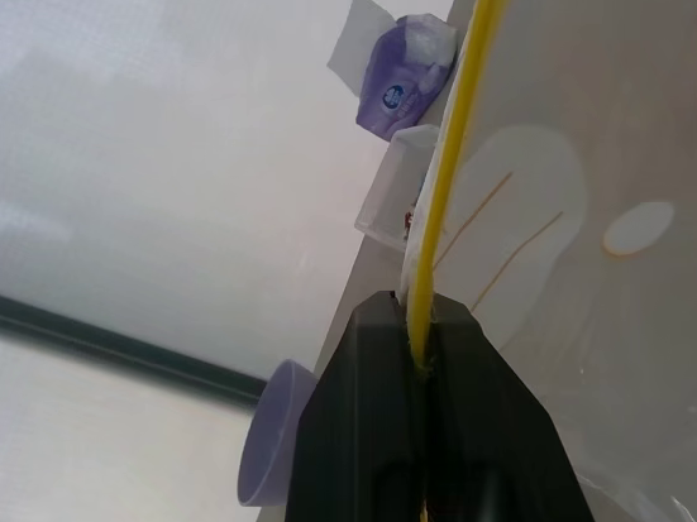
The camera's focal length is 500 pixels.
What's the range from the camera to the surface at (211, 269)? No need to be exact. about 81 centimetres
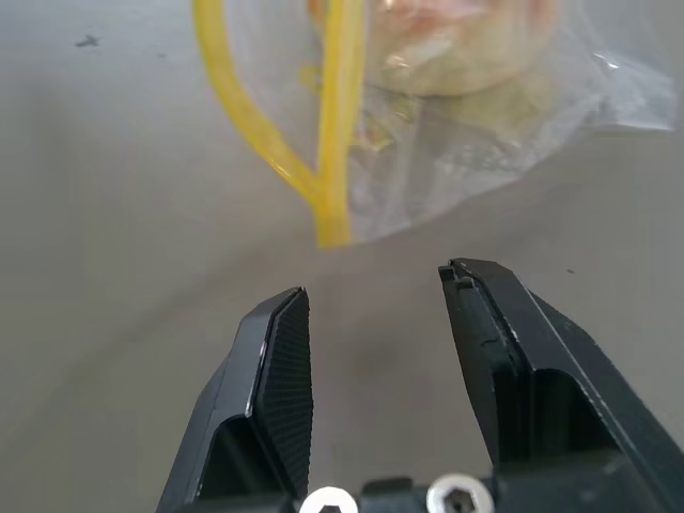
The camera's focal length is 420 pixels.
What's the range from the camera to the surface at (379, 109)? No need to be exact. about 15 centimetres
